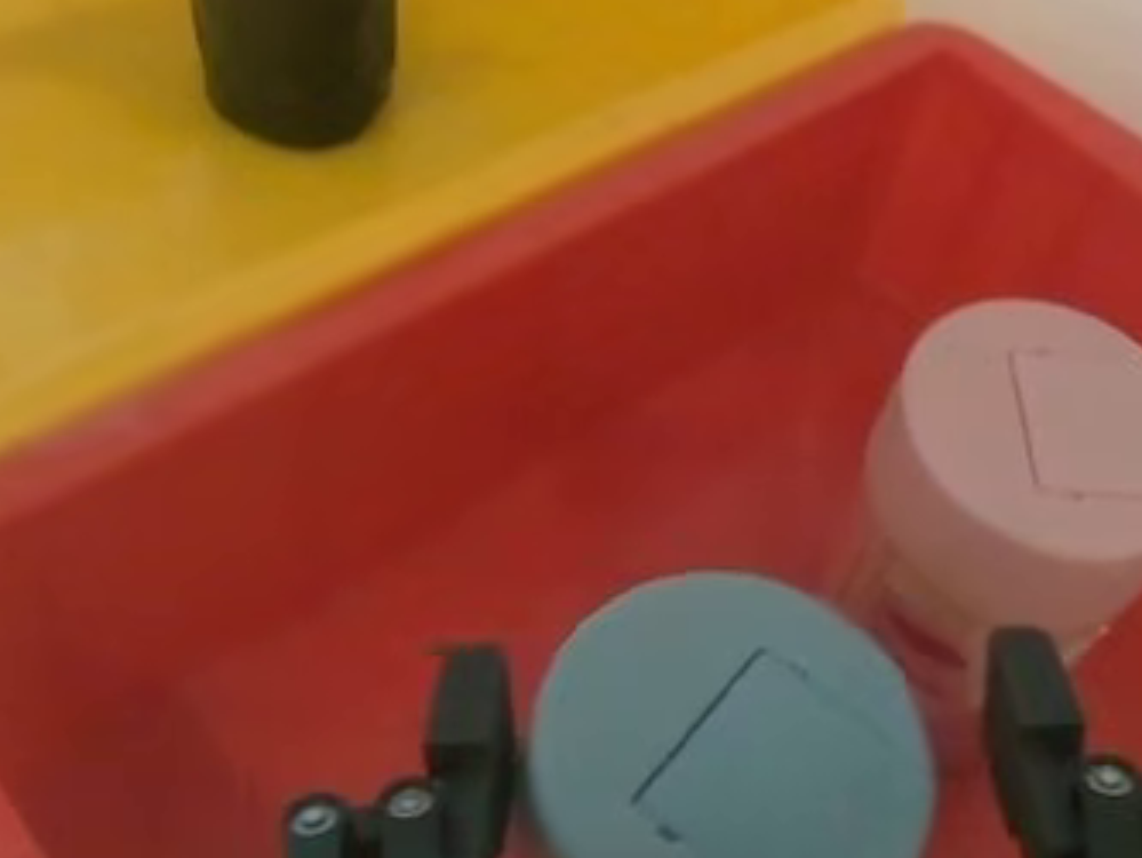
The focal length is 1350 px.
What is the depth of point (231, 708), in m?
0.25
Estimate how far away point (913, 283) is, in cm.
33.4
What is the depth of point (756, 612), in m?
0.16
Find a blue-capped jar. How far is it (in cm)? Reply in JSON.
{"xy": [721, 773], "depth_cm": 15.2}
